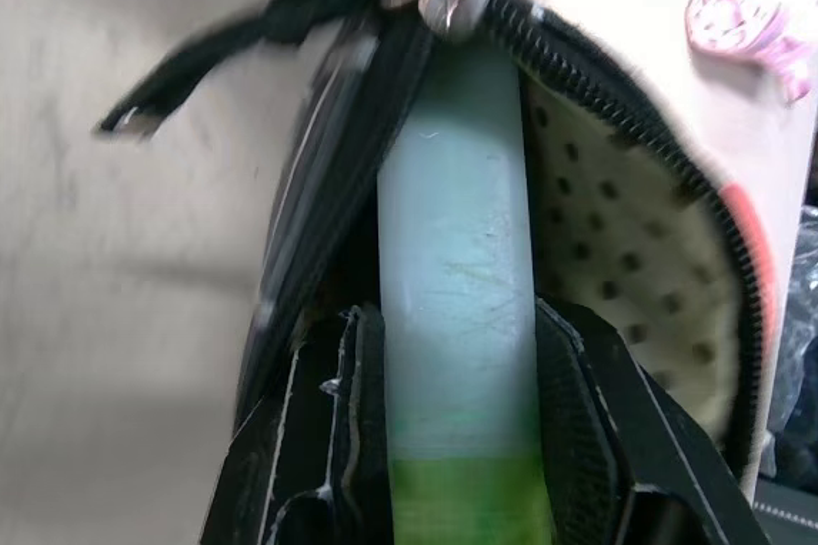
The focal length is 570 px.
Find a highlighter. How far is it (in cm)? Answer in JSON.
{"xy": [453, 258], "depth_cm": 8.5}
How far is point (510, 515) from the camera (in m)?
0.080
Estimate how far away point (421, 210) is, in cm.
8.6
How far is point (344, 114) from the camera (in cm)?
8.1
